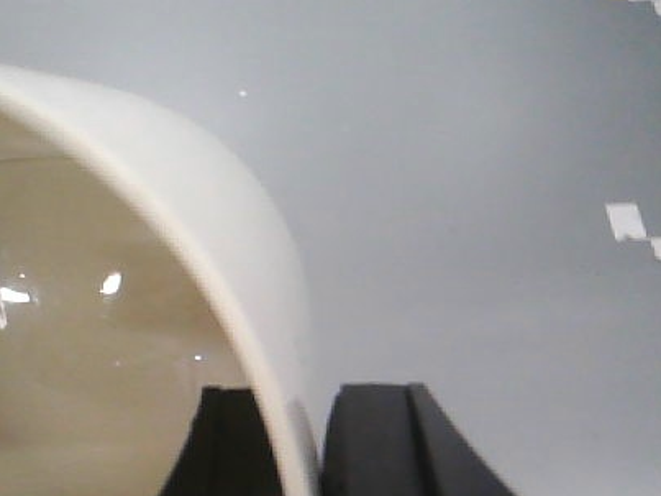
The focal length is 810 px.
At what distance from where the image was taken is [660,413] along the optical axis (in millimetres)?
1122

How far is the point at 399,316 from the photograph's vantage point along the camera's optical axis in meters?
1.257

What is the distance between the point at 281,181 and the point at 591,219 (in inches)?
20.02

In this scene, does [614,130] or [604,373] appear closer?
[604,373]

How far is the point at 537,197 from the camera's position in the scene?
137.7cm

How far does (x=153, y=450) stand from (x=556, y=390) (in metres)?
1.047

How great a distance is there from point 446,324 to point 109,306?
42.59 inches

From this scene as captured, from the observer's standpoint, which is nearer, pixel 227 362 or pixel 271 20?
pixel 227 362

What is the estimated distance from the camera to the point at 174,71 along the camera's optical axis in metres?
1.131

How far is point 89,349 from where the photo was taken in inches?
7.34

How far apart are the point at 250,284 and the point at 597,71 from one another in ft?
5.176

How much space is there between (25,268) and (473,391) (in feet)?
3.417

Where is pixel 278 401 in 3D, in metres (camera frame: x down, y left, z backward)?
(0.017, 0.006, -0.090)

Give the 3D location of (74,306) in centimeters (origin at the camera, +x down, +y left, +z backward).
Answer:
(1.3, 5.8, -18.5)

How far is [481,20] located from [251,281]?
1491 millimetres

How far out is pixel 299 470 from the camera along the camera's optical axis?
8.8 centimetres

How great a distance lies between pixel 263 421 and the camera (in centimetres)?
9.9

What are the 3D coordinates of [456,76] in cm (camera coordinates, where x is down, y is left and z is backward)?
(-33.3, -24.5, -157.2)

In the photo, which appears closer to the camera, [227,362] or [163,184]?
[163,184]

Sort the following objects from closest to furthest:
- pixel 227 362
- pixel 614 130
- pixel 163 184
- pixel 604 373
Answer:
pixel 163 184, pixel 227 362, pixel 604 373, pixel 614 130

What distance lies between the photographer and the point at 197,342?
0.184m

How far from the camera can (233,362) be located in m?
0.182

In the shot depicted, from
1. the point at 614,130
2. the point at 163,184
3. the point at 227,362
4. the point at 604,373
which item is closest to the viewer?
the point at 163,184
